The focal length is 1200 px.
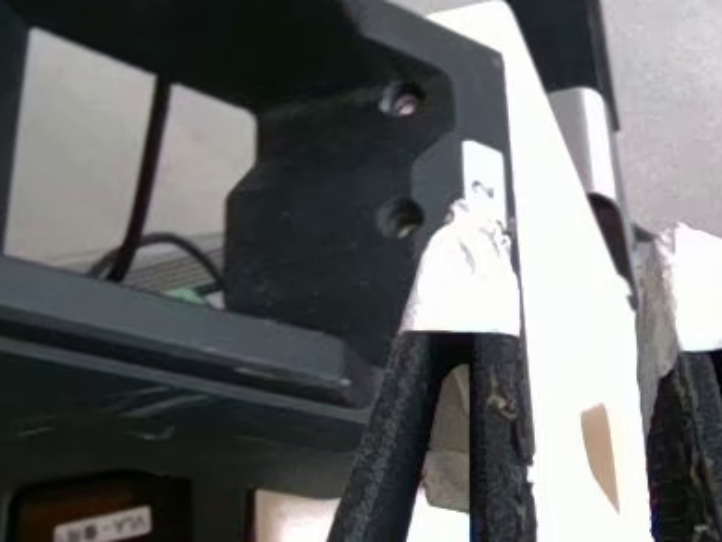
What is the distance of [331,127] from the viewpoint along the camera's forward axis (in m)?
0.243

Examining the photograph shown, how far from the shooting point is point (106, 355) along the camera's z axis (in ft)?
0.569

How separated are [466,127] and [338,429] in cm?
7.0

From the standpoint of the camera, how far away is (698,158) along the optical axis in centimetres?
99.7

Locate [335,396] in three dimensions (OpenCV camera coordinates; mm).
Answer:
(-4, 20, 191)

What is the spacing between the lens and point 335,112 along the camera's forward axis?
0.245 meters

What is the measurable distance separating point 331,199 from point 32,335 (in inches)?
3.15

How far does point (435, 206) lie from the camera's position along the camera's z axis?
224 mm

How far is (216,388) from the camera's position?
0.183 metres

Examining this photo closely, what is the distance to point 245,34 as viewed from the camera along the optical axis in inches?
9.08

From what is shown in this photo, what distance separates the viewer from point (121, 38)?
0.760 feet

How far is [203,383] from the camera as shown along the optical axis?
182 mm

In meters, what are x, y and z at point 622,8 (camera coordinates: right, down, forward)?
(0.242, -0.241, 1.094)

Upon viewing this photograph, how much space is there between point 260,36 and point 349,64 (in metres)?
0.018

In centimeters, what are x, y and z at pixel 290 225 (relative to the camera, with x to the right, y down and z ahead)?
(-1.3, -0.9, 23.4)
